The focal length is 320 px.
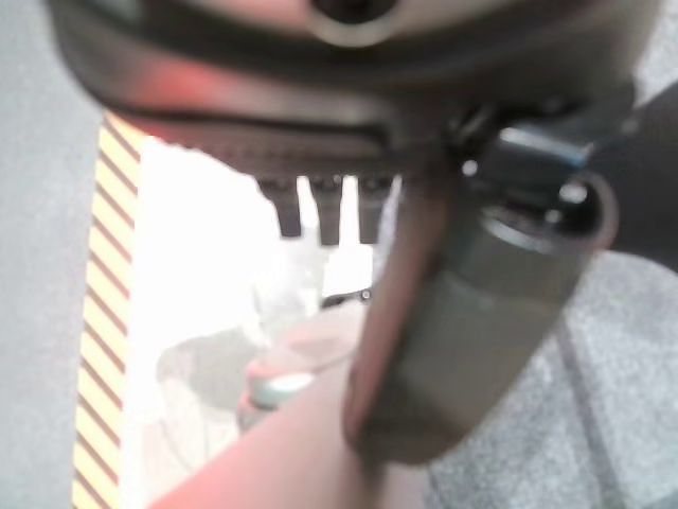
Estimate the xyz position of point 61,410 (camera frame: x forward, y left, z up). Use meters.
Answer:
(0.513, 0.469, -0.227)

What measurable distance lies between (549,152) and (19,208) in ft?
2.534

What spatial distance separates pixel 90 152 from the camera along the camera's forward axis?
54.5 centimetres

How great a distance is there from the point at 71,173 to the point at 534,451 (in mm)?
886

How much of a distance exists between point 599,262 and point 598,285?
3.9 cm

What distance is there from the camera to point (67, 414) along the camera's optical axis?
51.3 cm

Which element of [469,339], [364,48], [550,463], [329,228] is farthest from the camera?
[550,463]

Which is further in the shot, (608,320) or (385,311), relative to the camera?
(608,320)

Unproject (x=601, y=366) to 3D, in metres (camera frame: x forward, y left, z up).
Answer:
(0.523, -0.403, -0.158)

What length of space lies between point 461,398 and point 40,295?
2.315 feet

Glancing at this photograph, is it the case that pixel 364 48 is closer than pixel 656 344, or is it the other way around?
pixel 364 48

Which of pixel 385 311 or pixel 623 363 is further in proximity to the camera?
pixel 623 363

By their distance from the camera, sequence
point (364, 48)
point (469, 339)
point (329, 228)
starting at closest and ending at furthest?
point (364, 48) → point (469, 339) → point (329, 228)

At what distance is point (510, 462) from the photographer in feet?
1.652

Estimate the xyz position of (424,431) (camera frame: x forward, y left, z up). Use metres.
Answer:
(0.088, -0.019, -0.044)

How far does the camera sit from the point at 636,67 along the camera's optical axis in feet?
0.151

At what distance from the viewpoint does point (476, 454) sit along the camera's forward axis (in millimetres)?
501

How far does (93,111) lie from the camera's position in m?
0.548

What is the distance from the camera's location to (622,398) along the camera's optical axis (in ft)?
1.711

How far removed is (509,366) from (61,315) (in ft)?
2.260

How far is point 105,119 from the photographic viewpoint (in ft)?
1.795

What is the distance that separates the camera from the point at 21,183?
539 mm

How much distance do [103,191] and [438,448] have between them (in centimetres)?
65.8
